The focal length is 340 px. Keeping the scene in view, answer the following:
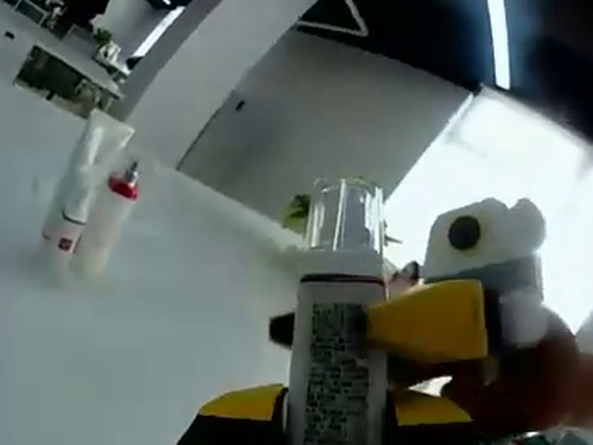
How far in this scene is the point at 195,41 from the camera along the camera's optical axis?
2352mm

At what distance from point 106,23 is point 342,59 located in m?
3.916

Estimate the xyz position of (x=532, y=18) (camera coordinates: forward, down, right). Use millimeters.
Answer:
(1601, -1426, 1536)

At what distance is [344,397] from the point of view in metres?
0.084

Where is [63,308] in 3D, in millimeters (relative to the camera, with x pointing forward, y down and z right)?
(300, 88, -255)

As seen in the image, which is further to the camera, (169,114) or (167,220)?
(169,114)

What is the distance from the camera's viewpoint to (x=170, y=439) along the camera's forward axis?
0.832 feet

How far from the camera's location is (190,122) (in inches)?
108.85

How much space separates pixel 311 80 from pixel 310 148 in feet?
2.678

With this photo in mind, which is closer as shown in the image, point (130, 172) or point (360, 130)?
point (130, 172)

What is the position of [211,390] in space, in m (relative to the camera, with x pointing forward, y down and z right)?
(0.358, 0.194, -0.104)

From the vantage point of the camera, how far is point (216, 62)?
2575 millimetres

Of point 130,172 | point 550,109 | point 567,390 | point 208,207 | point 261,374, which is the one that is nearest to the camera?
point 567,390

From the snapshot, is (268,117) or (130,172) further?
(268,117)

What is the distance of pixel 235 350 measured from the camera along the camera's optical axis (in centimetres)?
47.8

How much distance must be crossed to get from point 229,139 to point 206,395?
3374 mm

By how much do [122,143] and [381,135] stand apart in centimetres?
269.1

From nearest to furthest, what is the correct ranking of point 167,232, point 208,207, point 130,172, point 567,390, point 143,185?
point 567,390, point 130,172, point 167,232, point 143,185, point 208,207

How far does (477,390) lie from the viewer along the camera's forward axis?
0.559 feet

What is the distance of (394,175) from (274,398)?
2700 millimetres

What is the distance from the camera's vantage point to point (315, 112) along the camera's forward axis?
313.7cm

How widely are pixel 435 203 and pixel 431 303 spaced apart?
2566 millimetres

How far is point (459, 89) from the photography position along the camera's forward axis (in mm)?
2594
